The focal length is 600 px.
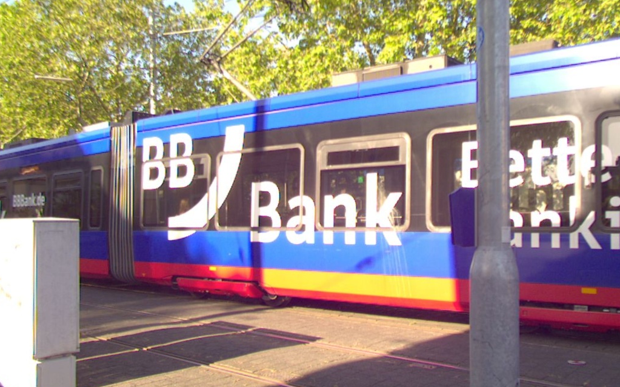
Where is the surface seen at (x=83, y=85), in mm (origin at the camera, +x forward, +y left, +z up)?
(31423, 11482, 5334)

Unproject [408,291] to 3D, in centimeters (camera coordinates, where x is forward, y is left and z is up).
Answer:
(774, -128, -123)

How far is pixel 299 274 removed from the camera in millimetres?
8853

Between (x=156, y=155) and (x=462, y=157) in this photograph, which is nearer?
(x=462, y=157)

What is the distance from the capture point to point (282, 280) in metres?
9.10

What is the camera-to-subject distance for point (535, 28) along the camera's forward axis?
73.0 inches

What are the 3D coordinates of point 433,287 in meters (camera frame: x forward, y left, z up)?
(7.53, -1.56, -1.15)

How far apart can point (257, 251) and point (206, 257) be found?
118 cm

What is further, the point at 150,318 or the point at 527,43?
the point at 150,318

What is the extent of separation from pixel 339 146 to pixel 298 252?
1.62 meters

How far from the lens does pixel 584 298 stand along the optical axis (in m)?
6.41

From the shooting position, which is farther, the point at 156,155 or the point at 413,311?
the point at 156,155

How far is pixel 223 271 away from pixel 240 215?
0.94 m

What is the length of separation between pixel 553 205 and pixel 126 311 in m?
6.67

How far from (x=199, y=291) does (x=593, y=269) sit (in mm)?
8143

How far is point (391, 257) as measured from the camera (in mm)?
7915

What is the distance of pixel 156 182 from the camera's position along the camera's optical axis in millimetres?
10954

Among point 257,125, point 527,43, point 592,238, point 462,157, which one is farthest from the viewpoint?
point 257,125

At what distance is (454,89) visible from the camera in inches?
294

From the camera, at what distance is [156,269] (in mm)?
10955

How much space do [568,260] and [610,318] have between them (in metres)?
0.72

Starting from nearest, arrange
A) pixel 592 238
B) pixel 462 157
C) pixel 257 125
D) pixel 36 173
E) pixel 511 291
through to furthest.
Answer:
pixel 592 238 → pixel 511 291 → pixel 462 157 → pixel 257 125 → pixel 36 173

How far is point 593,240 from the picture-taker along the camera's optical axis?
6.37 meters
